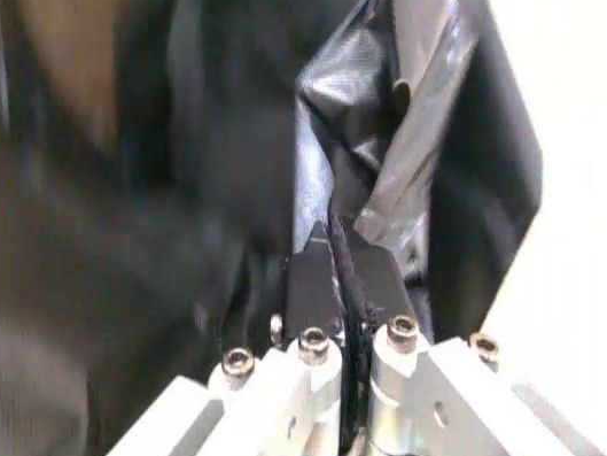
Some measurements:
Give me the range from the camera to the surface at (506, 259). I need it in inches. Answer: It's 9.0 inches away.
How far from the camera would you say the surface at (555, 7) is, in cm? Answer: Its depth is about 24.3 centimeters.
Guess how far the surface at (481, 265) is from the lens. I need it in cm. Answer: Around 23.5 centimeters.
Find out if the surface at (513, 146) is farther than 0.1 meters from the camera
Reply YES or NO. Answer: YES.
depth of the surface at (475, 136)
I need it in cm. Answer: The surface at (475, 136) sits about 22.3 centimeters away.
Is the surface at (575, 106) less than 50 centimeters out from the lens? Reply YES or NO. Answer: YES.
